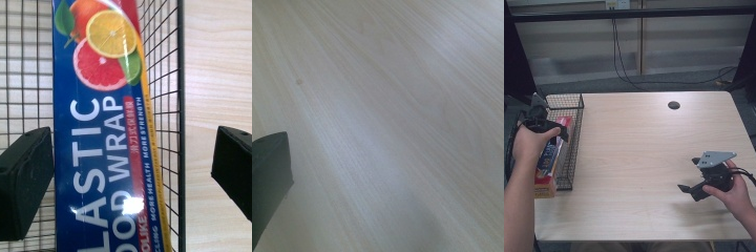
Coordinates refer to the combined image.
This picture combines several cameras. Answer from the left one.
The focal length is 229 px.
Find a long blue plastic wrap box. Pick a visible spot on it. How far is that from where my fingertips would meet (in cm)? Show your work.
Where the fingertips would meet: at (130, 141), depth ≈ 11.4 cm
Long blue plastic wrap box: at (109, 130), depth ≈ 10.8 cm
Ahead = object depth − fingertip depth = 10.8 − 11.4 = -0.6 cm
Right of the fingertips ≈ -1.0 cm
Down from the fingertips ≈ -0.5 cm
Straight-line distance = √(ahead² + right² + down²) = √((-0.6)² + (-1.0)² + (-0.5)²) = 1.3 cm
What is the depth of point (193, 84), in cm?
22.7
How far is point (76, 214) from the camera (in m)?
0.097
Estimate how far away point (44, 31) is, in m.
0.200
